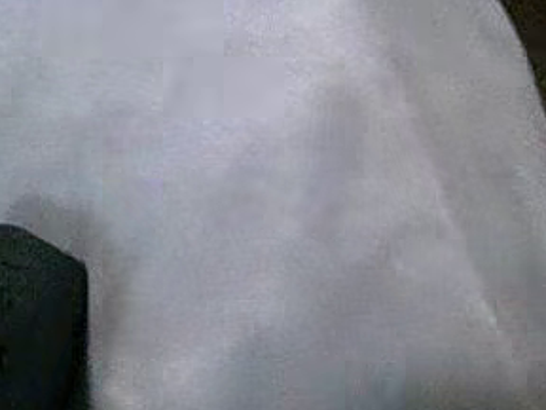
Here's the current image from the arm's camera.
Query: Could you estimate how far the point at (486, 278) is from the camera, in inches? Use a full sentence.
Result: The point at (486, 278) has a depth from the camera of 3.0 inches.
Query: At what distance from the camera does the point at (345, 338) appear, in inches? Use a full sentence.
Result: Relative to the camera, the point at (345, 338) sits at a depth of 2.9 inches.
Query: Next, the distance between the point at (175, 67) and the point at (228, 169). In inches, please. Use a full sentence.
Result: Measured point to point, the point at (175, 67) and the point at (228, 169) are 0.7 inches apart.
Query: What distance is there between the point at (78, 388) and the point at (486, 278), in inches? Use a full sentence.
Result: The vector from the point at (78, 388) to the point at (486, 278) has a length of 1.8 inches.
